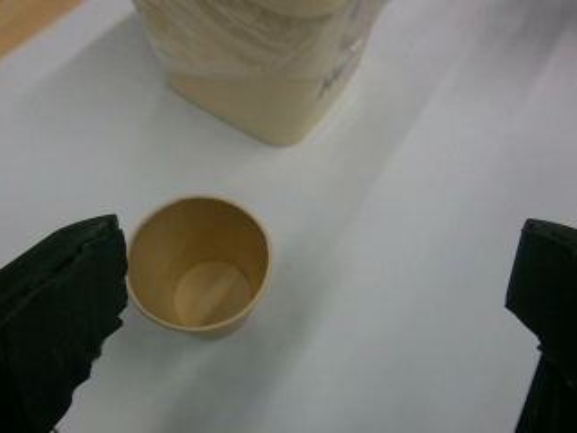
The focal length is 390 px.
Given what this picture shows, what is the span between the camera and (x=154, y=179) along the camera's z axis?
0.306 m

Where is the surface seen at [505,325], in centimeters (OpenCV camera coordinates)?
(15.4, 7.7, 27.9)

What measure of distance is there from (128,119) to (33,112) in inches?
3.20

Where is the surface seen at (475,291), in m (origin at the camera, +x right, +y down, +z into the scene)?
(0.136, 0.055, 0.288)

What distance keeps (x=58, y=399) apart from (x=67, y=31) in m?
0.408

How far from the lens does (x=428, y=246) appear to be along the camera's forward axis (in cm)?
30.0

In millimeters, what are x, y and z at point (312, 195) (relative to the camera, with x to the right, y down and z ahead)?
(19, -16, 310)

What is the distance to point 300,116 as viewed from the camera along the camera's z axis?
0.296 metres

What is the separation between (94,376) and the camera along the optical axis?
0.788 ft

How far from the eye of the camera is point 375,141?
338 millimetres

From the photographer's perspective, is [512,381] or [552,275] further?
[512,381]

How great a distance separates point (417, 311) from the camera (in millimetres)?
277

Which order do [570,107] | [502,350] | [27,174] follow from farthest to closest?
[570,107]
[27,174]
[502,350]

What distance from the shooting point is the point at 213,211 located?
0.224m

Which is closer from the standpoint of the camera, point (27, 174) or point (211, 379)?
point (211, 379)

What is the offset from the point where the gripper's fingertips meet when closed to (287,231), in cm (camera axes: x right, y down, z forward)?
(-0.8, 0.4, 18.1)

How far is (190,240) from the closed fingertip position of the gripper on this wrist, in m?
0.151

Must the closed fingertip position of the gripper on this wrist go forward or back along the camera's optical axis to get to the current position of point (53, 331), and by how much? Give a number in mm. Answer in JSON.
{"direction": "back", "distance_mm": 49}

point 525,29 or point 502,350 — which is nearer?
point 502,350

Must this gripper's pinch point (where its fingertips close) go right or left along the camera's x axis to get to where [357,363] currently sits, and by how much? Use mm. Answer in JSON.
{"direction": "right", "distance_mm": 39}

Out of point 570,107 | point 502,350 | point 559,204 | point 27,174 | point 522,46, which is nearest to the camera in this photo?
point 502,350

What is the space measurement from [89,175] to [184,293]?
0.412 ft

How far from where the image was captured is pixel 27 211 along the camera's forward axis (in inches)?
11.25

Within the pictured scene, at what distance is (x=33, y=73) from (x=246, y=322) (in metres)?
0.295

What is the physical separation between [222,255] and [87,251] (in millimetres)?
197

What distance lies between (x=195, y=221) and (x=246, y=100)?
0.112 m

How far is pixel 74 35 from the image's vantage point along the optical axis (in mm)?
368
